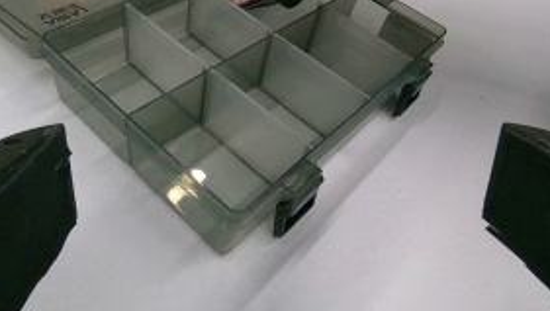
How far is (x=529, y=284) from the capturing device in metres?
0.217

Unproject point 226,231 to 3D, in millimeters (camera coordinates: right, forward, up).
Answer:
(-20, 172, -31)

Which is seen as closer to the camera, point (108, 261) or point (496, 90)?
point (108, 261)

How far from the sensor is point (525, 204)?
0.277ft

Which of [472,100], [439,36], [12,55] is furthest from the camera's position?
[472,100]

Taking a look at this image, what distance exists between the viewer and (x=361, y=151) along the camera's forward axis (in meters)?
0.247

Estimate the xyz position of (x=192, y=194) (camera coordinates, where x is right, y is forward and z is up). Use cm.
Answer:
(-3.1, 16.0, -1.5)

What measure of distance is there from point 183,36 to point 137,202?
125mm

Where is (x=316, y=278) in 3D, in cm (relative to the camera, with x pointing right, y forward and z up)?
(1.8, 19.2, -5.5)

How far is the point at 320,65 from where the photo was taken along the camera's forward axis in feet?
0.723

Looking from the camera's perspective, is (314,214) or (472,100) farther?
(472,100)

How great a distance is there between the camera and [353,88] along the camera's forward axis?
215 mm

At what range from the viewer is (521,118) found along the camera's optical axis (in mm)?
300

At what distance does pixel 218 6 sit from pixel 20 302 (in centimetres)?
20.6

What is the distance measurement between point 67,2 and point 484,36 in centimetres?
32.4

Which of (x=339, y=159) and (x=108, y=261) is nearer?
(x=108, y=261)

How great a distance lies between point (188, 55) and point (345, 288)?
13.1cm

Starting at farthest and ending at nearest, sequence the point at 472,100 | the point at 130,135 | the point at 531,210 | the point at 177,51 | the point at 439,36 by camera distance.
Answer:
the point at 472,100 > the point at 439,36 > the point at 177,51 > the point at 130,135 > the point at 531,210

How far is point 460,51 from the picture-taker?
1.105ft

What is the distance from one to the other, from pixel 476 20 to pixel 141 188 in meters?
0.325

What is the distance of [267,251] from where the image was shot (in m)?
0.195

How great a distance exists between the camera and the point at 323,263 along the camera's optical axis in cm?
19.8

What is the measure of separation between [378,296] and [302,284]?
3.5cm
